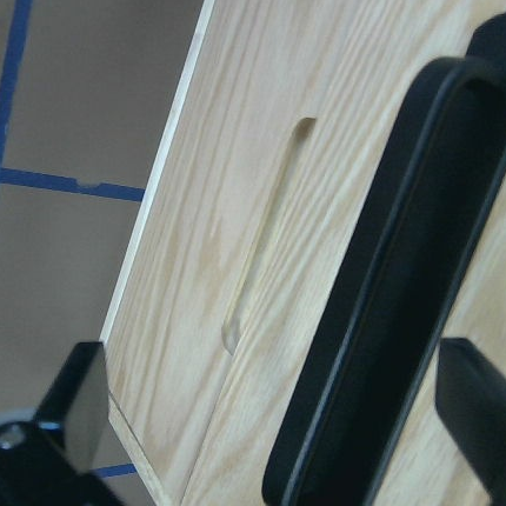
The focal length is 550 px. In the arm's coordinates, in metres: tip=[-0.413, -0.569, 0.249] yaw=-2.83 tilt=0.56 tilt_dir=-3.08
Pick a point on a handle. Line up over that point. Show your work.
Handle: at (465, 106)
Where the gripper would land: (60, 176)
Gap right in the image ≈ 0.072 m
Gap up in the image ≈ 0.066 m
Image right, in the arm's axes = (cos(yaw), sin(yaw)) = (cos(-2.83), sin(-2.83)) = (-0.952, -0.307)
Image up, in the arm's axes = (-sin(yaw), cos(yaw)) = (0.307, -0.952)
Move = gap right * image right + gap up * image up = 0.072 * (-0.952, -0.307) + 0.066 * (0.307, -0.952) = (-0.048, -0.085) m
Target = tip + move = (-0.413, -0.569) + (-0.048, -0.085) = (-0.461, -0.654) m
Length of the move = sqrt((-0.048)^2 + (-0.085)^2) = 0.098 m
Lined up before moving (within 0.02 m)? 0.098 >= 0.02, so no
